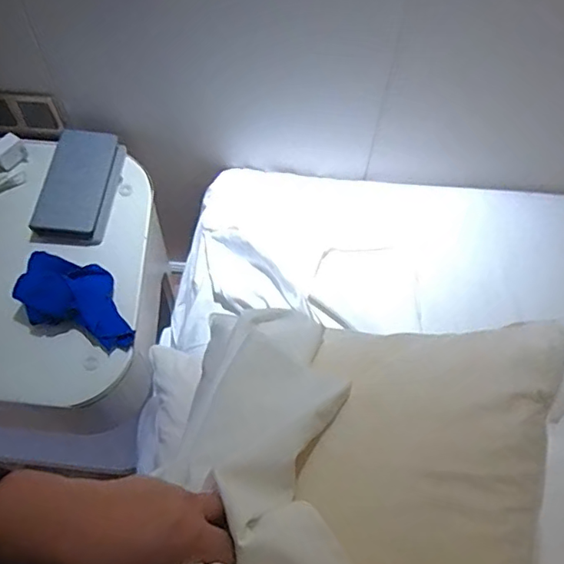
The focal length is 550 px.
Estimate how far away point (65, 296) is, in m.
0.876
